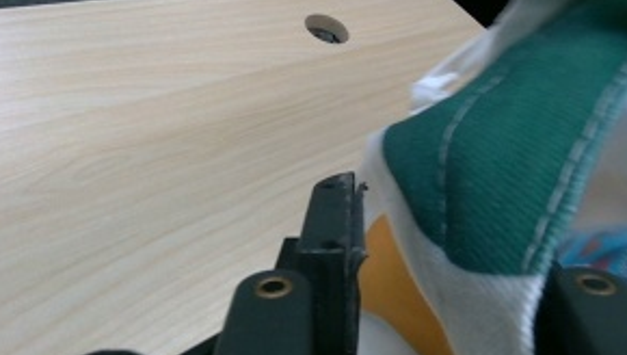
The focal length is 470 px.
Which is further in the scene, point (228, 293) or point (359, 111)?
point (359, 111)

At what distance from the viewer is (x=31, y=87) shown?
1.121ft

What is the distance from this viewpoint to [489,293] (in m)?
0.070

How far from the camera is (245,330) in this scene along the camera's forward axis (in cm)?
6.3

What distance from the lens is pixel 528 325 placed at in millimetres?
66

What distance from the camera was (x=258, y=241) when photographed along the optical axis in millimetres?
320

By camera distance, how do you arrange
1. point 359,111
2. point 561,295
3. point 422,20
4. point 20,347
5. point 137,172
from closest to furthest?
1. point 561,295
2. point 20,347
3. point 137,172
4. point 359,111
5. point 422,20

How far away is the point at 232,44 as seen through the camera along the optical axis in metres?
0.438

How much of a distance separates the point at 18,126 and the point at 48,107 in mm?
24

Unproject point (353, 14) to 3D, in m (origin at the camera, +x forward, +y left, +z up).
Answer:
(0.541, -0.047, 0.189)

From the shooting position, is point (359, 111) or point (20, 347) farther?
point (359, 111)

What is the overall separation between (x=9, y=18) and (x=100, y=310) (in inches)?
9.67

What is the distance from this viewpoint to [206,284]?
29.1 cm

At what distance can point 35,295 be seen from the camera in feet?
0.856

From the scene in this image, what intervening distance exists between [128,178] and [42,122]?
0.068 metres

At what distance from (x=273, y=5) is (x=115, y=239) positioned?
30.9cm

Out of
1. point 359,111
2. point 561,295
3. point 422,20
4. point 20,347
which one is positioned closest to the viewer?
point 561,295

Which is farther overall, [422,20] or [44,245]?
[422,20]

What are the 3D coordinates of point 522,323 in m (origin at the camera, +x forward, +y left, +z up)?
(0.066, -0.031, -0.021)

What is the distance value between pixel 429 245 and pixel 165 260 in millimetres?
238

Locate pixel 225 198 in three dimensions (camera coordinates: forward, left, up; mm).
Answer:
(333, 59, -14)

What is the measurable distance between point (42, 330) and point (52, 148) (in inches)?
4.68

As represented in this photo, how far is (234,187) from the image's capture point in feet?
1.117
